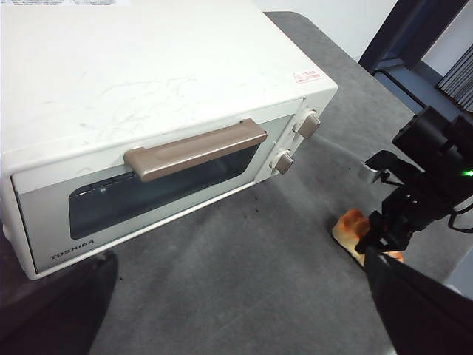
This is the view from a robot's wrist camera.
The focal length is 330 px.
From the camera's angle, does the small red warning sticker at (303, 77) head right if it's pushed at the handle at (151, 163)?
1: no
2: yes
1: no
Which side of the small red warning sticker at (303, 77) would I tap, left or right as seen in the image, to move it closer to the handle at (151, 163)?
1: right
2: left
1: right
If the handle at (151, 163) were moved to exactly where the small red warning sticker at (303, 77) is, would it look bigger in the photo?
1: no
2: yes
1: no
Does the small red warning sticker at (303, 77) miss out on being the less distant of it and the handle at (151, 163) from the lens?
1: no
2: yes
2: yes
